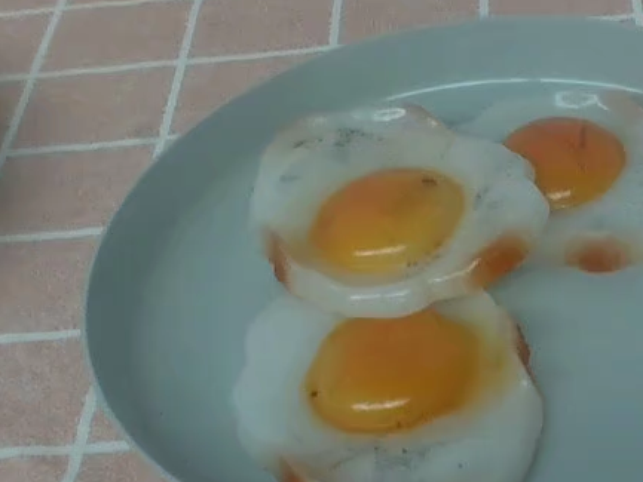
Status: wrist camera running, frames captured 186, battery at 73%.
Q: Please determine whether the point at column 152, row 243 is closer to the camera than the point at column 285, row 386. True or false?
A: false
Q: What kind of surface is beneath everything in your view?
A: It is a pinkish surface with a grid of white lines.
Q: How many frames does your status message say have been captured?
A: 186 frames
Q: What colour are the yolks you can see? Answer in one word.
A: Orange
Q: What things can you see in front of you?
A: Fried eggs, a plate, a checked cloth
